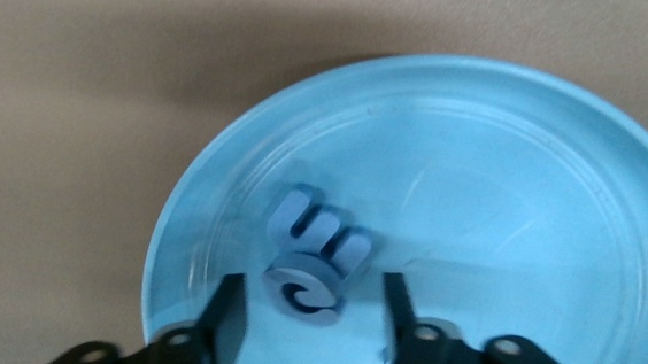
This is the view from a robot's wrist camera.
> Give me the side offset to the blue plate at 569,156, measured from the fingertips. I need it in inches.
3.5 in to the right.
